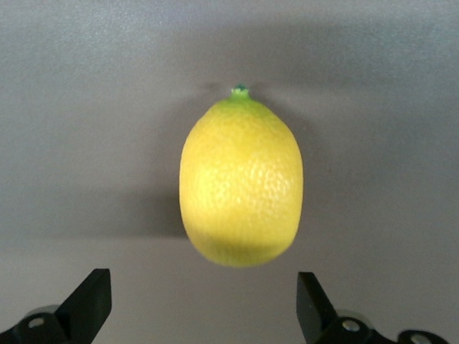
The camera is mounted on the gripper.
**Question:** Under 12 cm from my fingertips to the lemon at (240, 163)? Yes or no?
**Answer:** Yes

